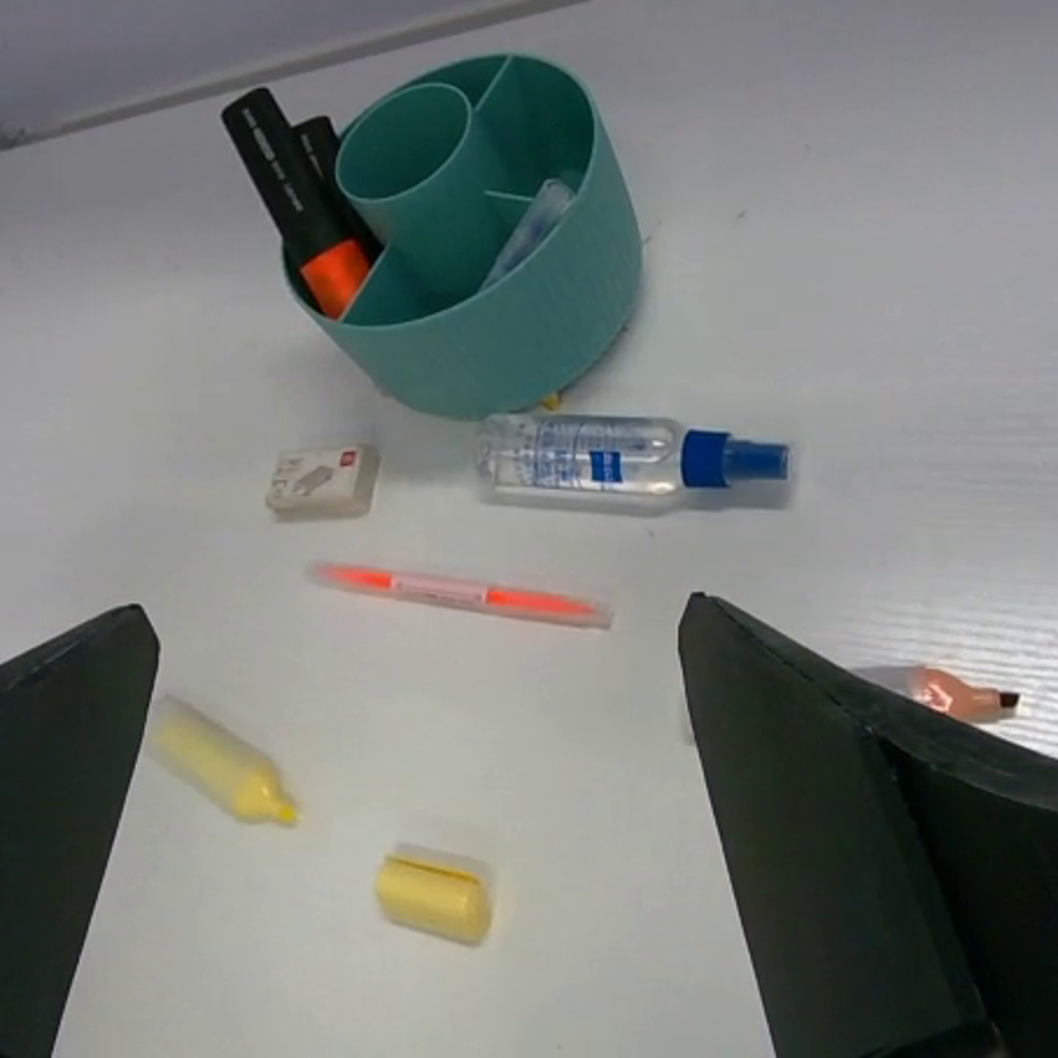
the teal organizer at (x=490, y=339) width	13.3 cm
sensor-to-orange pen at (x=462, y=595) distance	39.8 cm
